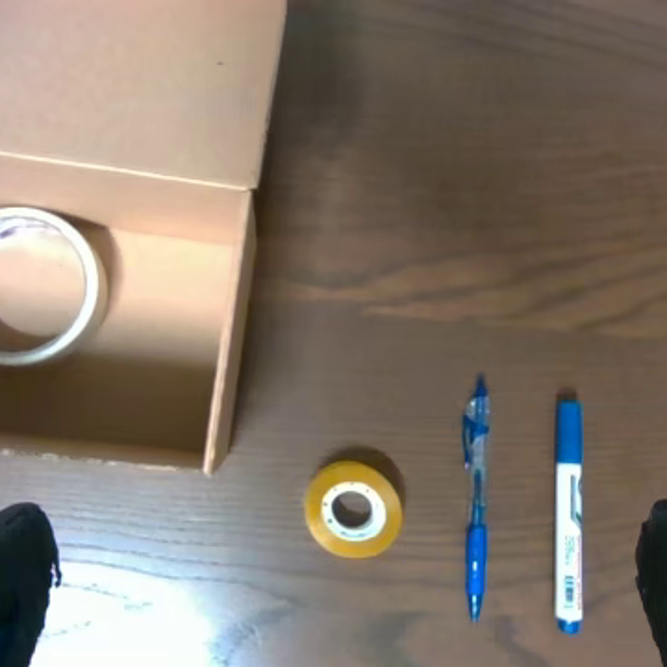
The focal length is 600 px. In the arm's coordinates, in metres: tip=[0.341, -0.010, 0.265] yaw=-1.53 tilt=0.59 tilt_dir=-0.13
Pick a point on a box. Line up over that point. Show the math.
Box: pixel (73, 108)
Spot straight below the gripper: (290, 456)
Error right in the image: about -0.110 m
Error up in the image: about 0.167 m
Image right, in the arm's axes = (cos(yaw), sin(yaw)) = (cos(-1.53), sin(-1.53)) = (0.041, -0.999)
Image up, in the arm's axes = (-sin(yaw), cos(yaw)) = (0.999, 0.041)
Move = error right * image right + error up * image up = -0.110 * (0.041, -0.999) + 0.167 * (0.999, 0.041) = (0.162, 0.117) m
Goal = tip + move = (0.341, -0.010) + (0.162, 0.117) = (0.503, 0.107) m
Length of the move = sqrt(0.162^2 + 0.117^2) = 0.200 m
Lined up before moving (within 0.02 m)? 0.200 >= 0.02, so no
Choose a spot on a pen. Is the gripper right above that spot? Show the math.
Pen: pixel (477, 419)
Spot straight below the gripper: (290, 456)
Error right in the image: about 0.116 m
Error up in the image: about 0.023 m
Image right, in the arm's axes = (cos(yaw), sin(yaw)) = (cos(-1.53), sin(-1.53)) = (0.041, -0.999)
Image up, in the arm's axes = (-sin(yaw), cos(yaw)) = (0.999, 0.041)
Move = error right * image right + error up * image up = 0.116 * (0.041, -0.999) + 0.023 * (0.999, 0.041) = (0.028, -0.115) m
Goal = tip + move = (0.341, -0.010) + (0.028, -0.115) = (0.369, -0.125) m
Length of the move = sqrt(0.028^2 + (-0.115)^2) = 0.118 m
Lined up (within 0.02 m)? 0.118 >= 0.02, so no
